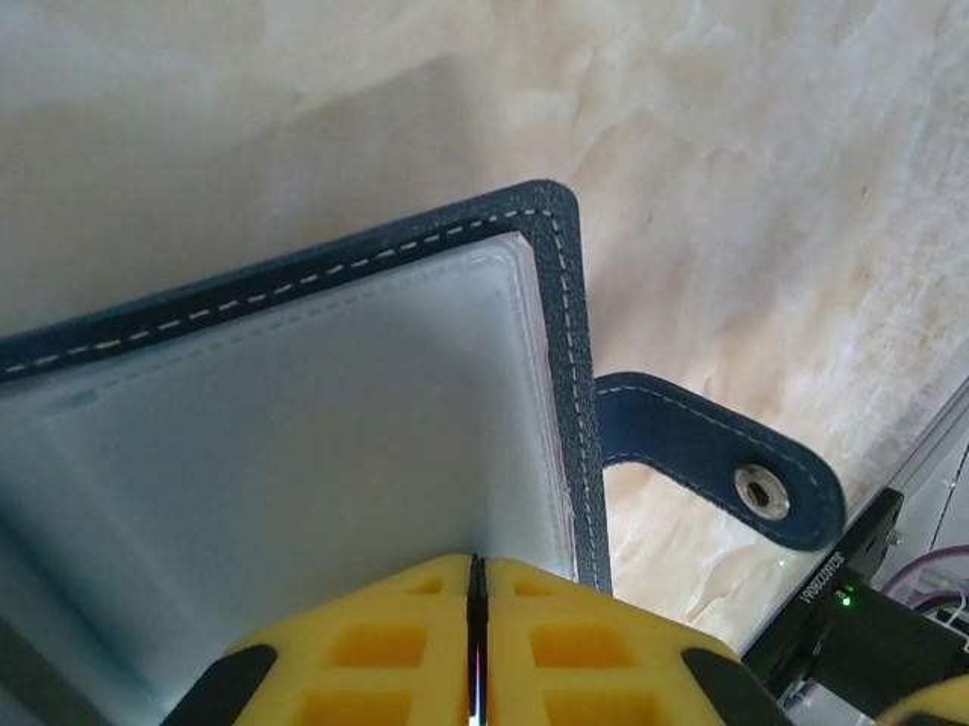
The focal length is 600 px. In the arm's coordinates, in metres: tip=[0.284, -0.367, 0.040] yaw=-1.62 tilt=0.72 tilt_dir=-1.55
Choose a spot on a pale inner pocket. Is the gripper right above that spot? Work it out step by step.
Pale inner pocket: pixel (303, 439)
Where the gripper would land: (399, 518)
Error right in the image ≈ -0.023 m
Error up in the image ≈ 0.031 m
Image right, in the arm's axes = (cos(yaw), sin(yaw)) = (cos(-1.62), sin(-1.62)) = (-0.049, -0.999)
Image up, in the arm's axes = (-sin(yaw), cos(yaw)) = (0.999, -0.049)
Move = error right * image right + error up * image up = -0.023 * (-0.049, -0.999) + 0.031 * (0.999, -0.049) = (0.032, 0.021) m
New position = tip + move = (0.284, -0.367) + (0.032, 0.021) = (0.316, -0.346) m
Distance to move = sqrt(0.032^2 + 0.021^2) = 0.038 m
Lined up (within 0.02 m)? 0.038 >= 0.02, so no
